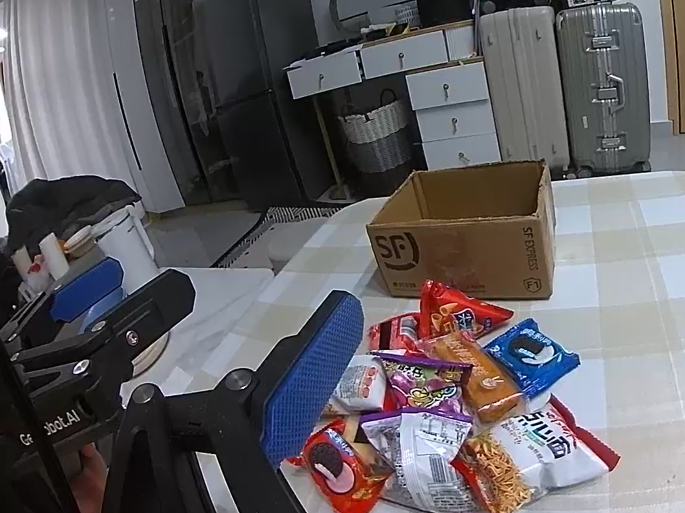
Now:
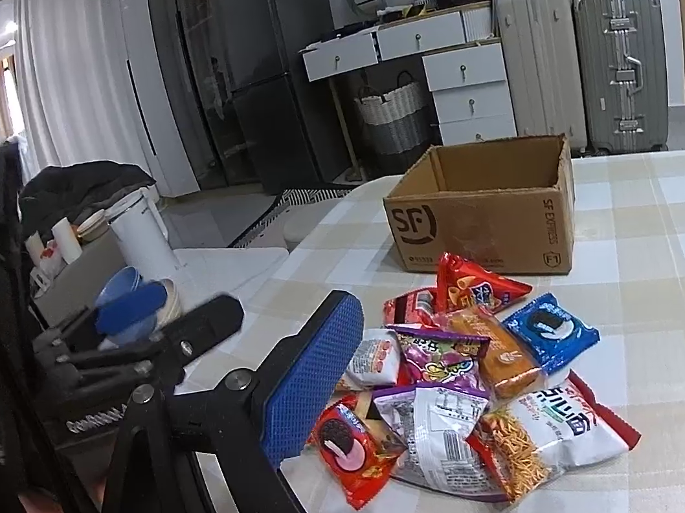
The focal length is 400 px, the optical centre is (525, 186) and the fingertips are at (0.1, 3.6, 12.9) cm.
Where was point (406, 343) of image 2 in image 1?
[391, 370]
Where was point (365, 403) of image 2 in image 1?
[353, 427]
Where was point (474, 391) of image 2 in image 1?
[457, 415]
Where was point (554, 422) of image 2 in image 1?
[535, 445]
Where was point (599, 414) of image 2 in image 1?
[579, 437]
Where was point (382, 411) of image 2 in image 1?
[370, 435]
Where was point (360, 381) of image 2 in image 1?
[348, 406]
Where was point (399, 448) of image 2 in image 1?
[387, 471]
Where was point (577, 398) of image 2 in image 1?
[558, 422]
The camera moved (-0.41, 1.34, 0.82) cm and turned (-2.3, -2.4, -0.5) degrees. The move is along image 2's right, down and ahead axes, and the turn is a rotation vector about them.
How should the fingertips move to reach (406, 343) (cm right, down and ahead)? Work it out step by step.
Same point in image 1: (391, 370)
Lens distortion: too large to triangulate
Depth by eye ≈ 31.4 cm
Right of the camera ≈ -10.2 cm
Down from the camera ≈ 13.5 cm
From the fingertips = (right, down, depth) - fingertips = (-10.2, 13.5, 31.4) - (0.1, 3.6, 12.9) = (-10.3, 9.9, 18.5) cm
Between the fingers? no
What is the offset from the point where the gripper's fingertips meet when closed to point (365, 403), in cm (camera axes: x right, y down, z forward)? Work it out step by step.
Same point in image 1: (353, 427)
Lens distortion: too large to triangulate
Depth by eye ≈ 28.6 cm
Right of the camera ≈ -13.8 cm
Down from the camera ≈ 18.6 cm
From the fingertips = (right, down, depth) - fingertips = (-13.8, 18.6, 28.6) - (0.1, 3.6, 12.9) = (-13.9, 15.0, 15.7) cm
Between the fingers? no
